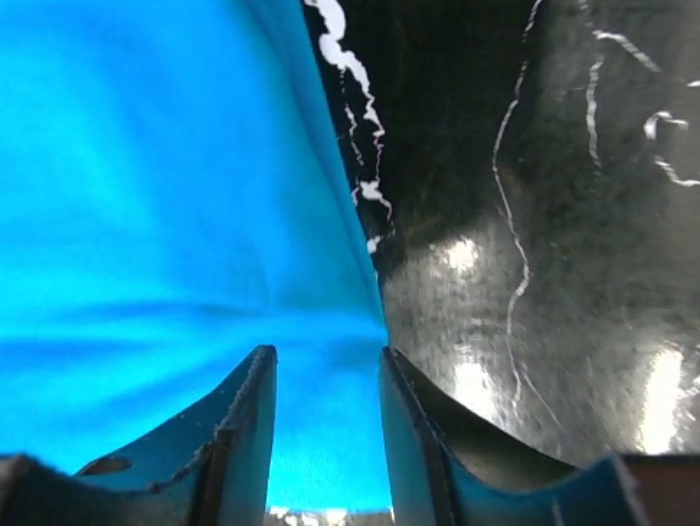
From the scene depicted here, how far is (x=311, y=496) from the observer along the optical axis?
0.187 metres

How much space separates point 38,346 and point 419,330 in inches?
4.59

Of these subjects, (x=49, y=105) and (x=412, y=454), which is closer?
(x=412, y=454)

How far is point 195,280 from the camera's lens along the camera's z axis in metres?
0.156

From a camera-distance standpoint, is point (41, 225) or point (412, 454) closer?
point (412, 454)

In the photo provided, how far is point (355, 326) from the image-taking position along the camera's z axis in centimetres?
16.1

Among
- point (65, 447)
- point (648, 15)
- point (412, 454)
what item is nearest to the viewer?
point (412, 454)

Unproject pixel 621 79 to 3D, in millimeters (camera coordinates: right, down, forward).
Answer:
(63, -42, 133)

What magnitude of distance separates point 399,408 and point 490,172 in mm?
70

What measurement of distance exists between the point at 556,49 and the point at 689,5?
0.027 metres

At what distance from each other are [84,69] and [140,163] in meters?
0.025

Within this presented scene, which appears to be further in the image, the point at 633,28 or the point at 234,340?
the point at 234,340

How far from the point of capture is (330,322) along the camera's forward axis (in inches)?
6.29

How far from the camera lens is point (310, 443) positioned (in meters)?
0.179

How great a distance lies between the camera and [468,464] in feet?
0.241

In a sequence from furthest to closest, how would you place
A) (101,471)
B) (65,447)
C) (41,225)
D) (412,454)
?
(65,447), (41,225), (412,454), (101,471)

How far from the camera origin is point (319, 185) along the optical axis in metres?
0.147

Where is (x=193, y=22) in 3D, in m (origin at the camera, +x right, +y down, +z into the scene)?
(-0.036, -0.054, 0.129)

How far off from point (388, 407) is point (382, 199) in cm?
5.6

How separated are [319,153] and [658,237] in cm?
9.3

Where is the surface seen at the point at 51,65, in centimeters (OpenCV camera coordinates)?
(-7.1, -4.7, 13.3)

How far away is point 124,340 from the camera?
6.47 inches

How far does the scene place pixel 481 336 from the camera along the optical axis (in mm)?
175
